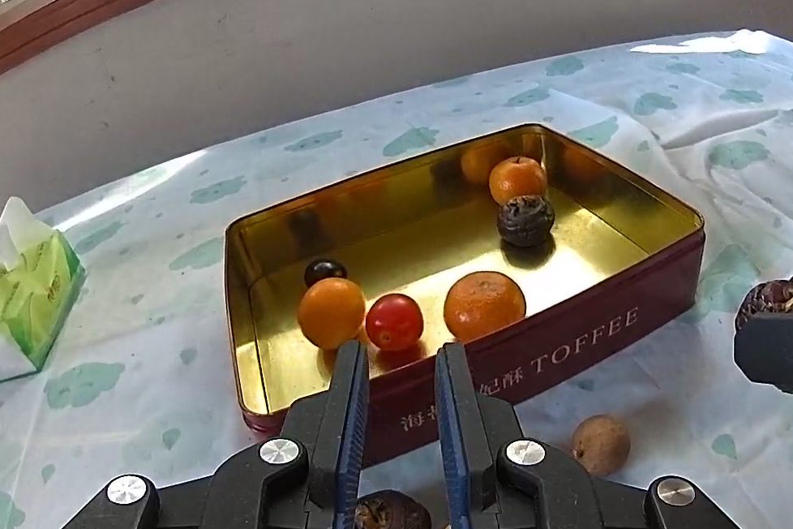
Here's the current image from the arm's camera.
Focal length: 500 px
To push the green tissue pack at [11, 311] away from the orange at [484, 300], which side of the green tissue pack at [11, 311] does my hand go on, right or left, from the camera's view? Right
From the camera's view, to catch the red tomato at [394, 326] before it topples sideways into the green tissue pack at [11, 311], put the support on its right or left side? Left
